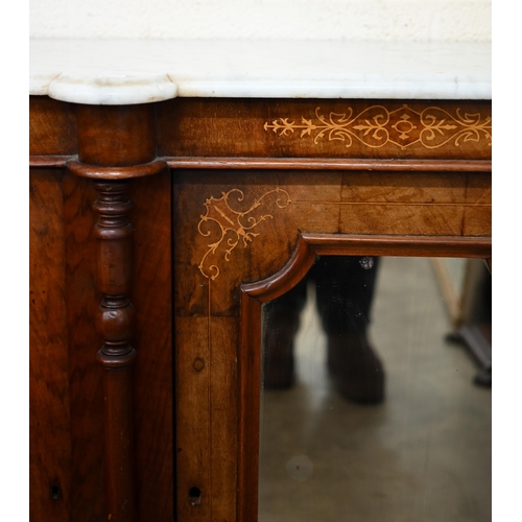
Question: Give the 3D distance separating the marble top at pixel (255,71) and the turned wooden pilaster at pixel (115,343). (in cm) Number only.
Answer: 32

